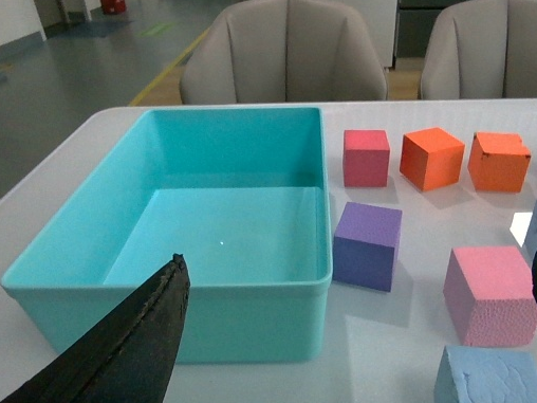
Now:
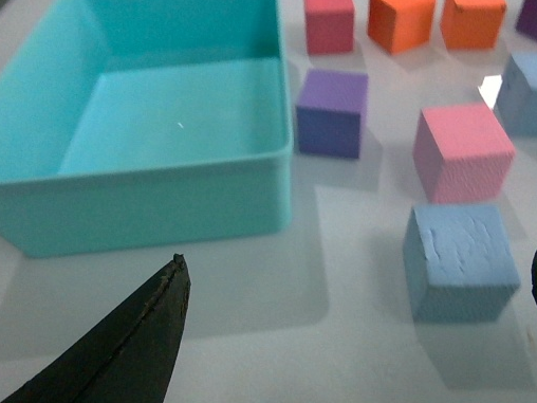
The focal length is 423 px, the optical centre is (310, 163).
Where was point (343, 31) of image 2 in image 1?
[378, 168]
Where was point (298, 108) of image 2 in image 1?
[335, 237]
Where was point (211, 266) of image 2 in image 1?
[239, 391]
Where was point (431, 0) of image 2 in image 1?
[460, 146]
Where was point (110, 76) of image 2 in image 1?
[163, 192]
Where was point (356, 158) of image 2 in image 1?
[388, 290]
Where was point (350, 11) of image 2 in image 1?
[385, 151]
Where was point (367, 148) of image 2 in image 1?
[398, 281]
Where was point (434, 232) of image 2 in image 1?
[468, 376]
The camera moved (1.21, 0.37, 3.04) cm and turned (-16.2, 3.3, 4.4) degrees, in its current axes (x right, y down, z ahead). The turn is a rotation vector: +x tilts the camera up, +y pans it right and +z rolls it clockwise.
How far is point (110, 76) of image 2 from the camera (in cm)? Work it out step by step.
In image 1: (163, 192)
Lens distortion: small
With the camera's turn undone = (163, 192) rotated by (16.2, -3.3, -4.4) degrees = (130, 83)
Parallax in x = 130 - 110 = 20 px
Pixels from centre = 130 - 310 = -180 px
Depth = (focal length · move right - pixels from centre · move ahead) / parallax = (423 · 1.21 - (-180) · 3.04) / 20 = (511.83 - (-547.2)) / 20 = 1059.03 / 20 = 53.0 cm
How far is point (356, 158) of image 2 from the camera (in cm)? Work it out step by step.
In image 1: (388, 290)
Lens distortion: small
With the camera's turn undone = (388, 290) rotated by (16.2, -3.3, -4.4) degrees = (365, 161)
Parallax in x = 365 - 356 = 9 px, too small to triangulate
Depth by eye ≈ 40.3 cm
